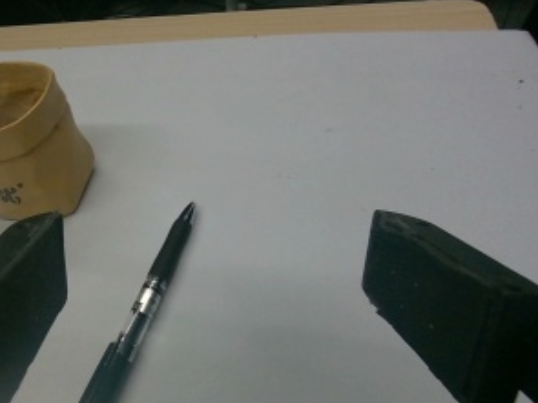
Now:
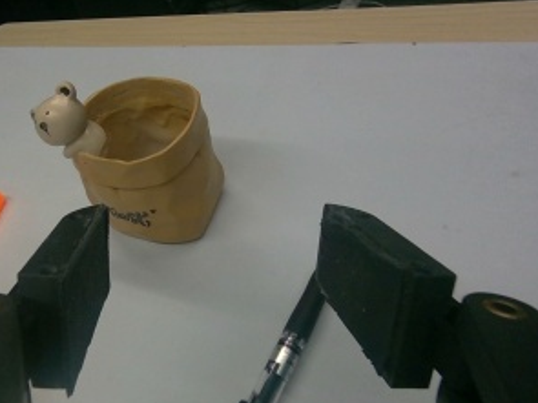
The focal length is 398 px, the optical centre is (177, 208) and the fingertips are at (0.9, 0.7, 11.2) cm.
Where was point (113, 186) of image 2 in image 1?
out of view
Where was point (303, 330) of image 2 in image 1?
[165, 273]
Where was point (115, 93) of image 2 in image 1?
out of view
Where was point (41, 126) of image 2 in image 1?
out of view
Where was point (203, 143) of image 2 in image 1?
[62, 116]
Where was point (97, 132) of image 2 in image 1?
out of view
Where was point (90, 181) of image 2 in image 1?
out of view
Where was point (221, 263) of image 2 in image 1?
[94, 231]
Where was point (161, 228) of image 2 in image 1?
[32, 204]
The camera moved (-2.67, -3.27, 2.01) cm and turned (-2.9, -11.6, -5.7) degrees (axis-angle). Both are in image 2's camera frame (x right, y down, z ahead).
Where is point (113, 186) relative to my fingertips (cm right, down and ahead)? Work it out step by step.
In image 1: out of view, so can't triangulate
Estimated depth ≈ 20.5 cm
Right of the camera = (x - centre x) * depth / focal length = (113 - 177) * 20.5 / 398 = -3.3 cm
Down from the camera = (y - centre y) * depth / focal length = (186 - 208) * 20.5 / 398 = -1.1 cm
Offset = (right, down, depth) - fingertips = (-3.3, -1.1, 20.5) - (0.9, 0.7, 11.2) = (-4.2, -1.8, 9.3) cm
Is that point where the fingertips would close? no
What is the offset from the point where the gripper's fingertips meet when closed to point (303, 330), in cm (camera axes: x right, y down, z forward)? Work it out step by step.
In image 1: (165, 273)
Lens distortion: small
Corrected for the turn = (165, 273) rotated by (2.9, 11.6, 5.7) degrees = (240, 256)
Shift in y = 256 - 330 = -74 px
Pixels from centre = 256 - 208 = 48 px
Depth = (focal length * move down - pixels from centre * move ahead) / shift = (398 * (-3.27) - 48 * 2.01) / (-74) = (-1301.46 - 96.48) / (-74) = -1397.94 / (-74) = 18.9 cm
Right of the camera = (x - centre x) * depth / focal length = (303 - 177) * 18.9 / 398 = 6.0 cm
Down from the camera = (y - centre y) * depth / focal length = (330 - 208) * 18.9 / 398 = 5.8 cm
Offset = (right, down, depth) - fingertips = (6.0, 5.8, 18.9) - (0.9, 0.7, 11.2) = (5.1, 5.1, 7.7) cm
Is that point where the fingertips would close? no
